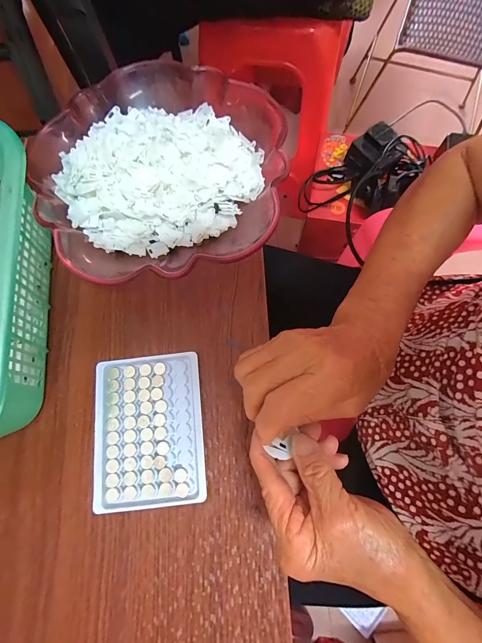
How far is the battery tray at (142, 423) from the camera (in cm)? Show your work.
Edges: (149, 356), (149, 509)
Actual span ≈ 14.0 cm
Span in pixels = 509 − 356 = 153 px
Focal length ≈ 300 px
Depth = focal length × actual span / span in pixels = 300 × 14.0 / 153 = 27.5 cm
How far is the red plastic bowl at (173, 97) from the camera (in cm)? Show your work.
Edges: (26, 171), (287, 171)
Actual span ≈ 26.9 cm
Span in pixels = 287 − 26 = 261 px
Depth = focal length × actual span / span in pixels = 300 × 26.9 / 261 = 30.9 cm
